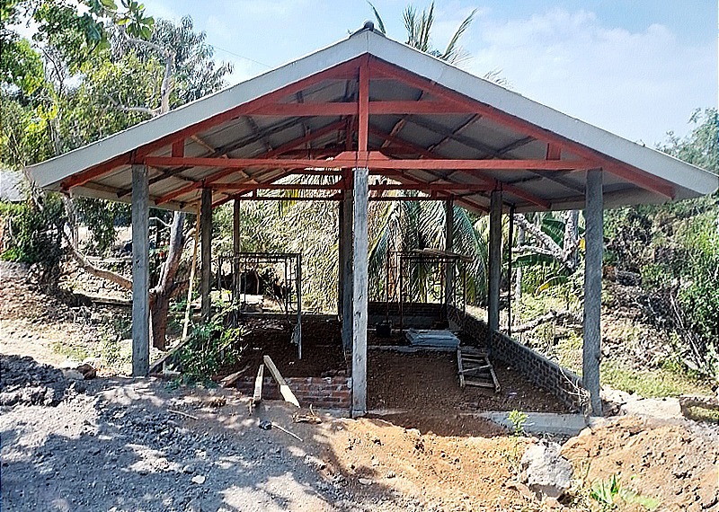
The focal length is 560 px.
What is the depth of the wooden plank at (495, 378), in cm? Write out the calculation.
Endpoints: (490, 364), (498, 393)
True size ≈ 37.0 cm
Size in the image = √((498 - 490)² + (393 - 364)²) = 30 px
Distance from the camera = focal length × true size / size in the image = 560 × 37.0 / 30 = 690.7 cm
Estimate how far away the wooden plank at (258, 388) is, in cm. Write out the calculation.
Endpoints: (262, 364), (254, 407)
True size ≈ 39.7 cm
Size in the image = √((262 - 254)² + (407 - 364)²) = 44 px
Distance from the camera = focal length × true size / size in the image = 560 × 39.7 / 44 = 505.3 cm
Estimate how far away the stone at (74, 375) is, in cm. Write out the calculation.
Endpoints: (62, 373), (83, 375)
True size ≈ 20.2 cm
Size in the image = √((83 - 62)² + (375 - 373)²) = 21 px
Distance from the camera = focal length × true size / size in the image = 560 × 20.2 / 21 = 538.7 cm
